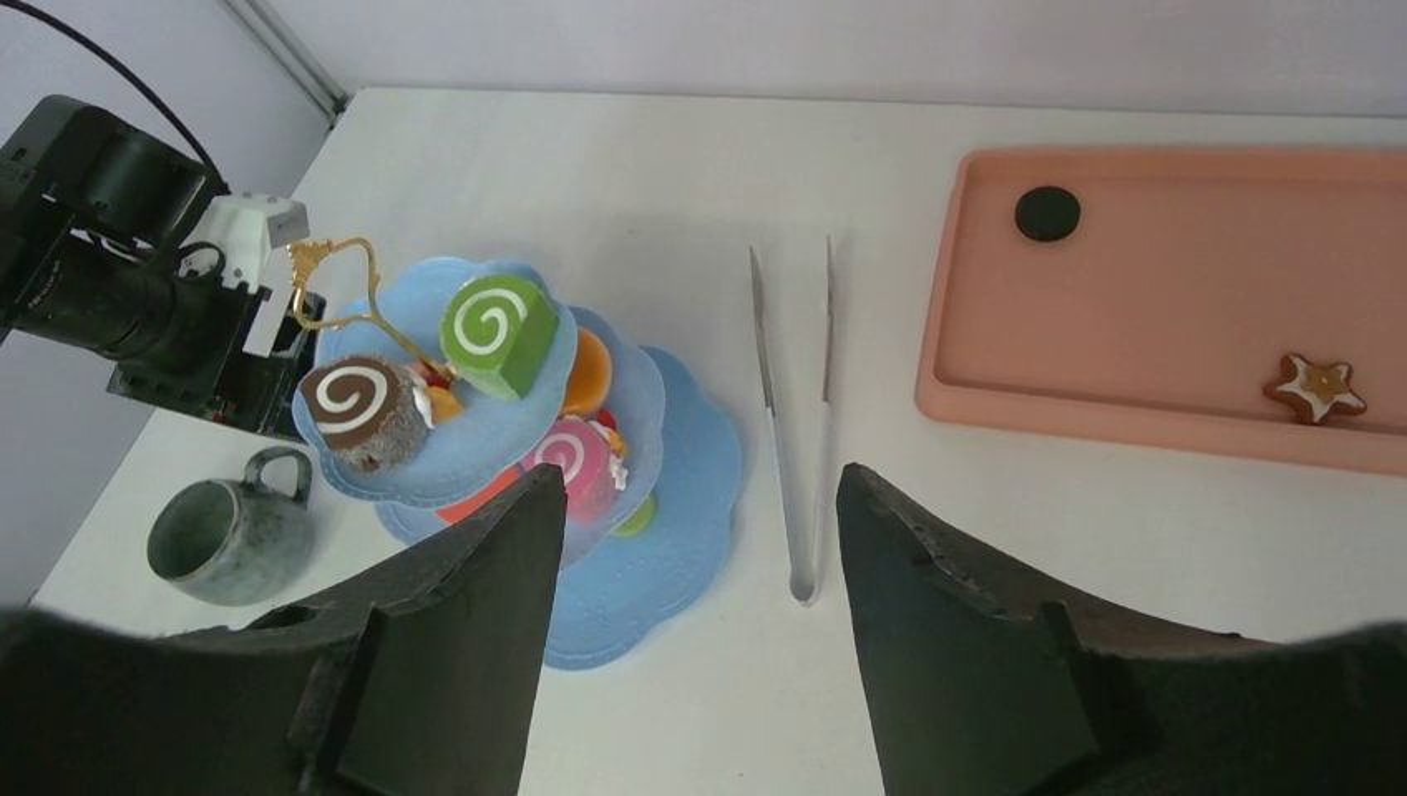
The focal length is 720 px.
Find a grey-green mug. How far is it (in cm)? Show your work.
Location: (231, 531)
Opposite edges: (213, 479), (270, 596)
Size in pixels = √((270 - 213)² + (596 - 479)²) = 130 px
True size ≈ 10.2 cm
Distance = focal length × true size / size in pixels = 720 × 10.2 / 130 = 56.5 cm
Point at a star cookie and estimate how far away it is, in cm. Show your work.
Location: (1311, 388)
Opposite edges: (1310, 423), (1321, 367)
Size in pixels = √((1321 - 1310)² + (423 - 367)²) = 57 px
True size ≈ 3.7 cm
Distance = focal length × true size / size in pixels = 720 × 3.7 / 57 = 46.7 cm
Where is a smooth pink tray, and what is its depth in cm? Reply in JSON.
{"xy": [1110, 332], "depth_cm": 50.4}
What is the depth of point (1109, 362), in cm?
49.6
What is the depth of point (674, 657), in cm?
49.4
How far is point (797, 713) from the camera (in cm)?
46.0
